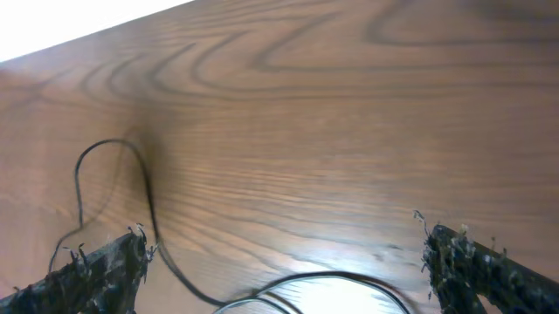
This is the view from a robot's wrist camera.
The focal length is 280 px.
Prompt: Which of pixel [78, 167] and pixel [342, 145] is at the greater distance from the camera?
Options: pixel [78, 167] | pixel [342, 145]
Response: pixel [78, 167]

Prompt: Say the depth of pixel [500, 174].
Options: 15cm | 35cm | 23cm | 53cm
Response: 23cm

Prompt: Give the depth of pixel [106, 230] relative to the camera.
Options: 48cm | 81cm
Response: 48cm

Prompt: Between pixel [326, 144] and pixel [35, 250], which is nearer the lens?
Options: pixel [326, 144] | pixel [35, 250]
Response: pixel [326, 144]

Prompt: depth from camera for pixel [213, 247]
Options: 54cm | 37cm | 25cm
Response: 37cm

